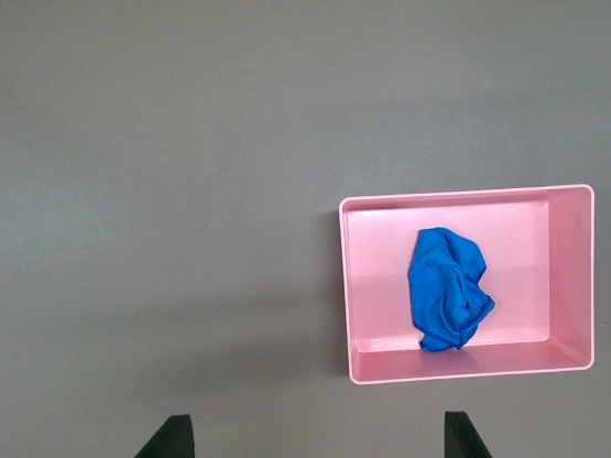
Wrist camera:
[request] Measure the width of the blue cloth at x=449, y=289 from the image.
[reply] 96 millimeters
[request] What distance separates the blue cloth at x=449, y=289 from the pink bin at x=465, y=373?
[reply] 117 millimeters
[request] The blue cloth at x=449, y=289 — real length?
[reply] 174 millimeters
